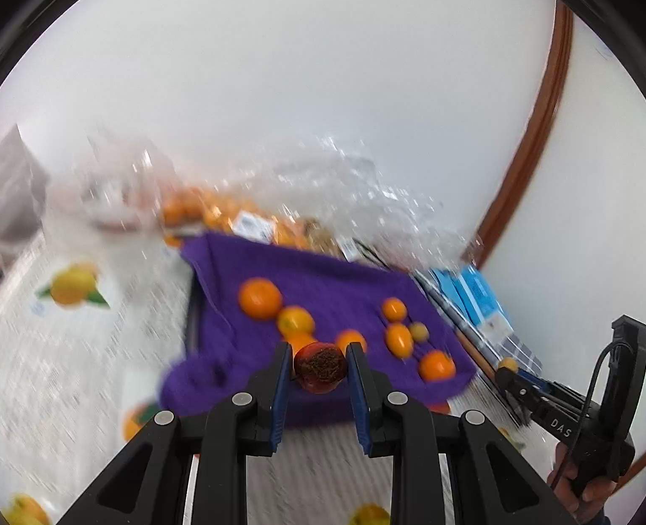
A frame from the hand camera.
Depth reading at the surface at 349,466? approx. 15.6 centimetres
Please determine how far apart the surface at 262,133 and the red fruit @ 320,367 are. approx. 40.0 centimetres
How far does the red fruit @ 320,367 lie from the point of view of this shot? approx. 10.6 centimetres
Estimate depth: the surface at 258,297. approx. 23.7 centimetres
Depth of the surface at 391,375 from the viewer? approx. 25.5 centimetres
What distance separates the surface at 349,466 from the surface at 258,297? approx. 17.1 centimetres
